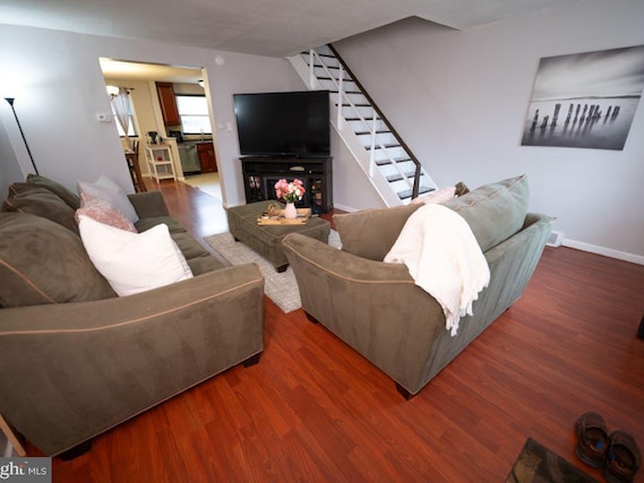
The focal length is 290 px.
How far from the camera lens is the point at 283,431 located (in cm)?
134

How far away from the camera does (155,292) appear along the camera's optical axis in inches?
49.0

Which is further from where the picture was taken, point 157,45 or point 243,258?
point 157,45

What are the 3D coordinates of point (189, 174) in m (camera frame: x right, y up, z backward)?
(-3.55, 1.80, -7.98)

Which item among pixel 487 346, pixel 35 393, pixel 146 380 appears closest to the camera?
pixel 35 393

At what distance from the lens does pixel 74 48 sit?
328cm

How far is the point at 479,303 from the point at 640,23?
299 centimetres

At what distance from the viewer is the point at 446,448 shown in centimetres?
124

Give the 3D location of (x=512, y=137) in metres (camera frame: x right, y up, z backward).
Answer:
(2.16, 1.18, -3.18)

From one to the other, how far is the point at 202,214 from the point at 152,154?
12.9 ft

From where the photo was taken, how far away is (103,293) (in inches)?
50.2

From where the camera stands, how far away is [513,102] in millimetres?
3086

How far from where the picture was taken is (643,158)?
2.49 meters

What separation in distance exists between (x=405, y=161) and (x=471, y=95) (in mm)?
1172

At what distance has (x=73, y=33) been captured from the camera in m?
3.23

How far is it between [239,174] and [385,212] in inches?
155

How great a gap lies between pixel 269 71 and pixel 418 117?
7.97 feet

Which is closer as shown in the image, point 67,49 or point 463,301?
point 463,301

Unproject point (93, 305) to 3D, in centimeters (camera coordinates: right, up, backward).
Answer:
(-85, -24, -113)

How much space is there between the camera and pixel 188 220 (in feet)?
14.1

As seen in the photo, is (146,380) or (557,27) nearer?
(146,380)

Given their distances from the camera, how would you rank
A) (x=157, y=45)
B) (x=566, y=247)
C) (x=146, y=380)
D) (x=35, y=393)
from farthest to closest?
(x=157, y=45) → (x=566, y=247) → (x=146, y=380) → (x=35, y=393)

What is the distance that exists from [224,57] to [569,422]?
518 centimetres
